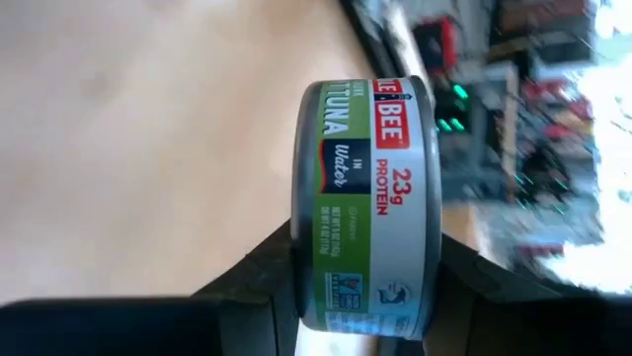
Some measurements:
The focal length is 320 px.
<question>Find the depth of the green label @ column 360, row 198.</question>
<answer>7.6 cm</answer>
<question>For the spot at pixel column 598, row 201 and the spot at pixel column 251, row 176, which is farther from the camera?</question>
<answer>The spot at pixel column 598, row 201</answer>
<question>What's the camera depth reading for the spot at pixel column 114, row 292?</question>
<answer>19.7 cm</answer>
